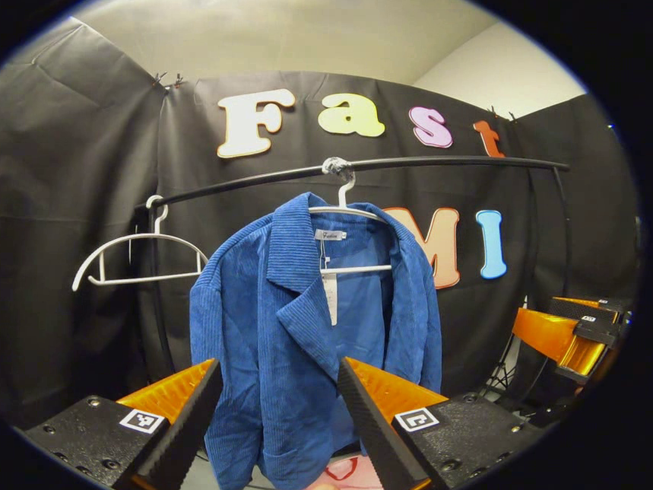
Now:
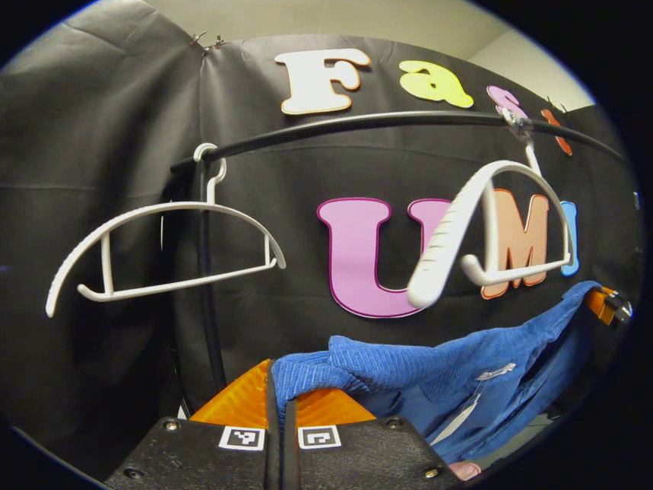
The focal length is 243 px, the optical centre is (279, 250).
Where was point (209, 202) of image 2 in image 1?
[157, 233]
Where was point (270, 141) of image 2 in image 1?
[187, 197]
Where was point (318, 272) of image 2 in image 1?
hidden
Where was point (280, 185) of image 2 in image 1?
[212, 213]
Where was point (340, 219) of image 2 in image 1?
hidden
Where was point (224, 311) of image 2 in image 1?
[171, 310]
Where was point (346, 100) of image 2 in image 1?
[267, 143]
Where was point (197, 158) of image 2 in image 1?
[148, 206]
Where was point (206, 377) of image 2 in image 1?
[160, 357]
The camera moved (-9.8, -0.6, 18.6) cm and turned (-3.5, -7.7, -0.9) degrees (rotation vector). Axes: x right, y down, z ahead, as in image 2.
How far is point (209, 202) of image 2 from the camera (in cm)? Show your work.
In image 1: (157, 233)
Lens distortion: too large to triangulate
Depth by eye ≈ 26.2 cm
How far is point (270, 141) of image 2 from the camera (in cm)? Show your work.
In image 1: (187, 197)
Lens distortion: too large to triangulate
Depth by eye ≈ 22.9 cm
